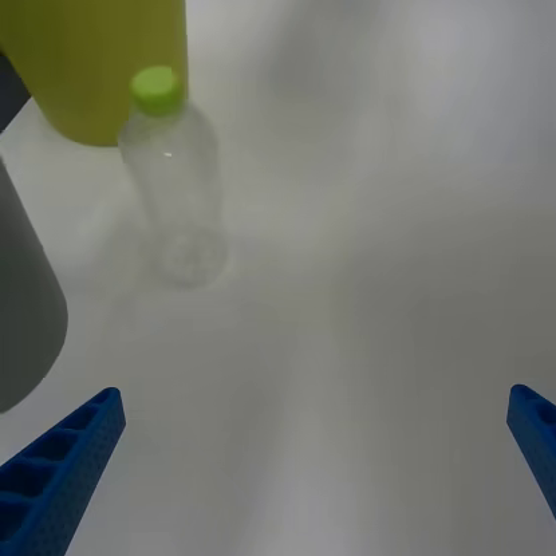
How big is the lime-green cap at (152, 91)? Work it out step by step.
True span ≈ 2.9 cm
Edge pixels: (132, 95), (181, 87)
Span in pixels = √((181 - 132)² + (95 - 87)²) = 50 px
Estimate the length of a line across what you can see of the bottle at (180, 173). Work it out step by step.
True span ≈ 5.7 cm
Edge pixels: (139, 187), (218, 162)
Span in pixels = √((218 - 139)² + (187 - 162)²) = 83 px
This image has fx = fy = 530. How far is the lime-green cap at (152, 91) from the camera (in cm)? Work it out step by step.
Distance from the camera = focal length · true span / span in pixels = 530 · 2.9 / 50 = 30.7 cm
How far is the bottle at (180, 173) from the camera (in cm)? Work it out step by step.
Distance from the camera = focal length · true span / span in pixels = 530 · 5.7 / 83 = 36.4 cm
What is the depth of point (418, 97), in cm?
62.9
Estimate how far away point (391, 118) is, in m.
0.604
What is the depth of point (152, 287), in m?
0.462
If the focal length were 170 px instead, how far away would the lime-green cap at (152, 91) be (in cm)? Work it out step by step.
Distance from the camera = focal length · true span / span in pixels = 170 · 2.9 / 50 = 9.9 cm
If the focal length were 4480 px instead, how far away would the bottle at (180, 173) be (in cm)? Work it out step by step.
Distance from the camera = focal length · true span / span in pixels = 4480 · 5.7 / 83 = 307.7 cm
